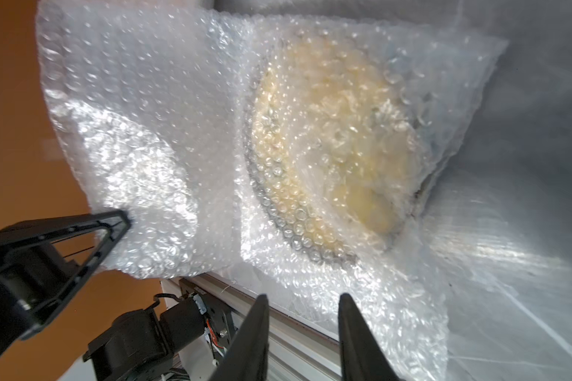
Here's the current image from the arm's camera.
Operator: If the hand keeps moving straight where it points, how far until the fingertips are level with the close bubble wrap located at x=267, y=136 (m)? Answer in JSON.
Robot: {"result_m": 0.119}
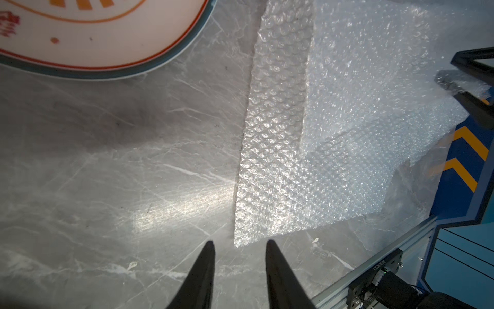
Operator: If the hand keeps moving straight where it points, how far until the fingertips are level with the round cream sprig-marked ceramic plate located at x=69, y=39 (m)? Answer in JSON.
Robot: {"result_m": 0.053}
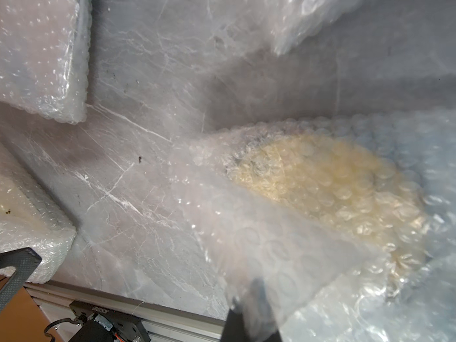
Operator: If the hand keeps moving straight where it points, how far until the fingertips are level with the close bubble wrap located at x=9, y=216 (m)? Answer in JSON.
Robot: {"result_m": 0.163}
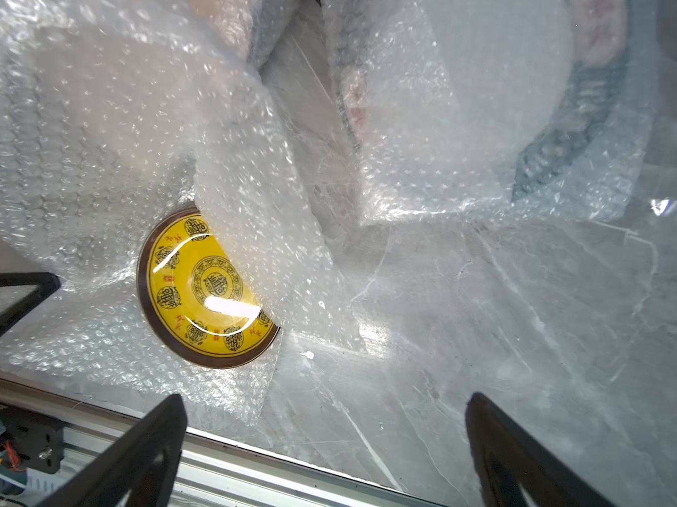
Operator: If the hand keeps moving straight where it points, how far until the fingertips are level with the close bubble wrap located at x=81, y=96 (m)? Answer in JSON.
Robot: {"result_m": 0.101}
